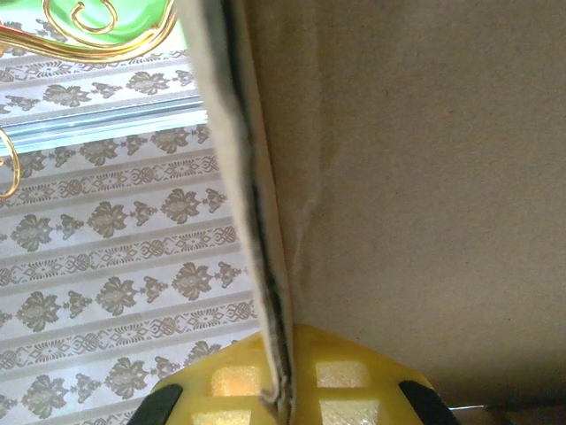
So how far away from us is the spot at pixel <127, 114> in this picture in meters?

0.638

Let me know the depth of the spot at pixel <140, 173>. Give it in meters.

0.655

So how far away from us is the spot at pixel <61, 166> in this picture in meters?

0.647

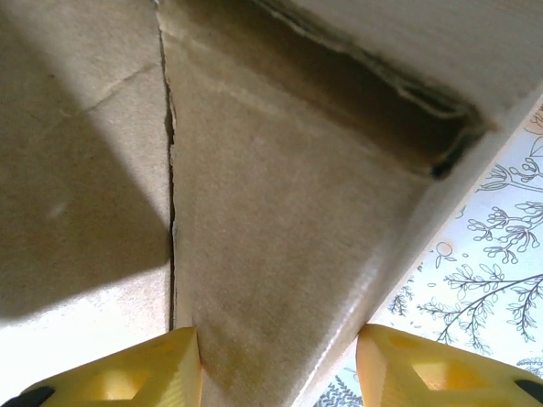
So how far away from us is the spot at pixel <291, 268> in this picture in meters?

0.064

Let me know the depth of the spot at pixel <112, 373>. Give it in meters.

0.071

So how far away from us is the spot at pixel <510, 371> in this picture in meters?

0.065

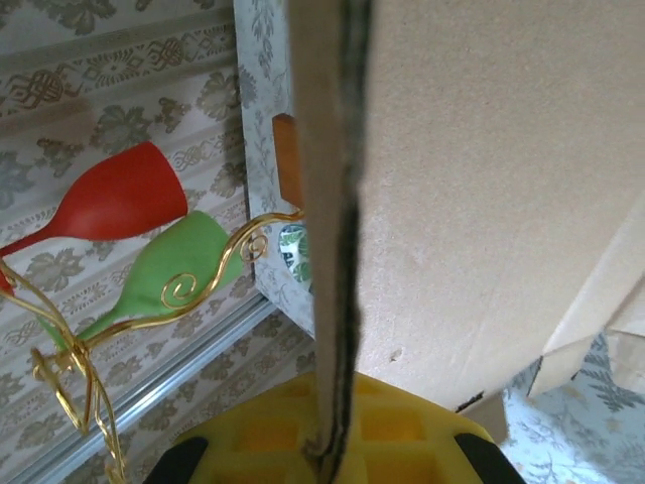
So how far away from us is the spot at pixel <523, 431> in this picture in meters?

0.480

Let me know the depth of the spot at pixel <303, 414>. Give it in meters.

0.071

So how far away from us is the spot at pixel <90, 329> in this picture in meters?

0.337

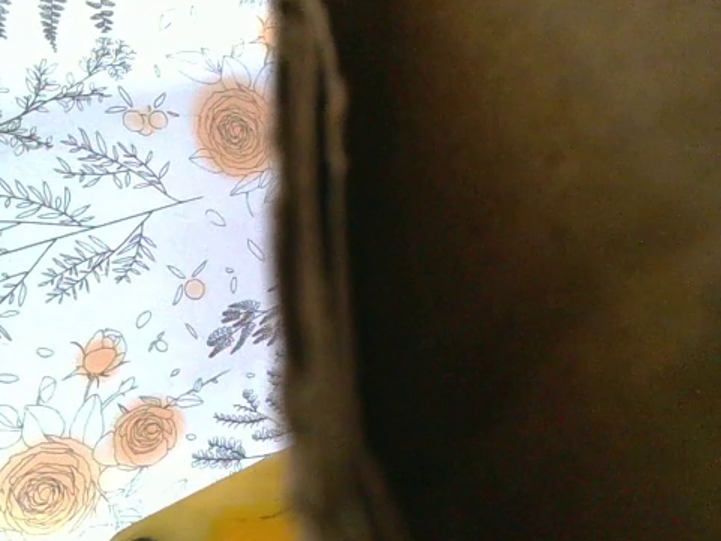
So how far away from us is the spot at pixel <152, 277> in this picture in meters?

0.250

Let me know the depth of the spot at pixel <60, 53>. Give it in meters.

0.230

So how far away from us is the spot at pixel <113, 54> in this picture in meters?

0.242

